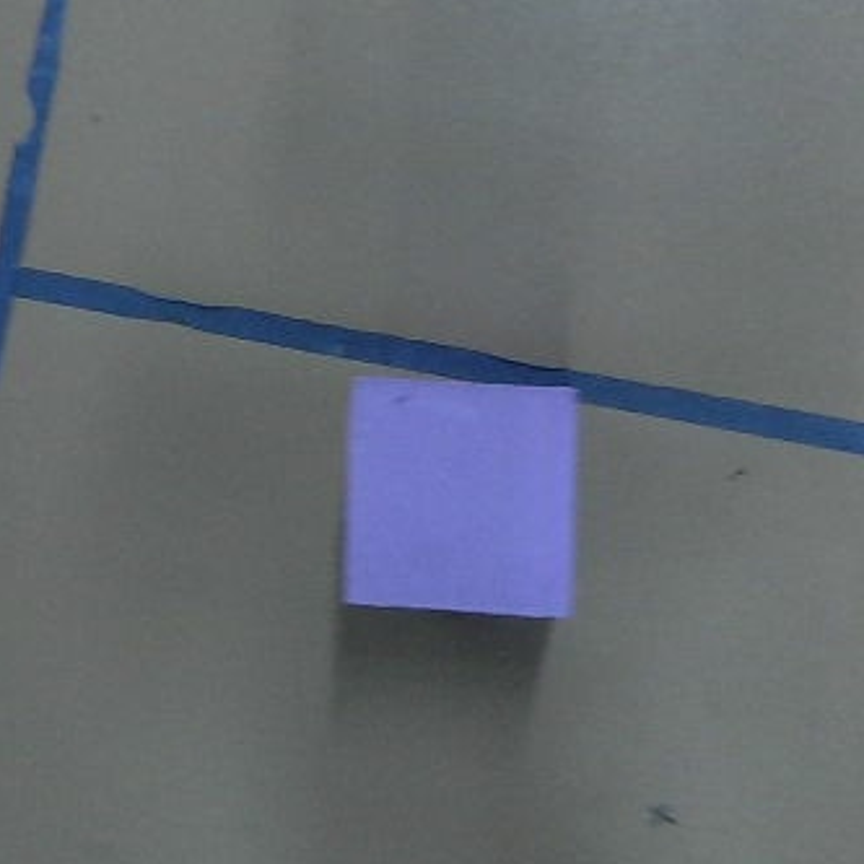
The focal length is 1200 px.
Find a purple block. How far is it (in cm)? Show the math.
Position in the image: (460, 465)
Opposite edges: (456, 610), (466, 385)
Span in the image = √((466 − 456)² + (610 − 385)²) = 225 px
Physical span ≈ 5.9 cm
Distance from the camera = focal length × physical span ÷ span in the image = 1200 × 5.9 ÷ 225 = 31.5 cm
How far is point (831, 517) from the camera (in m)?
0.368
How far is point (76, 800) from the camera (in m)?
0.374
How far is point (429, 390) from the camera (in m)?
0.318
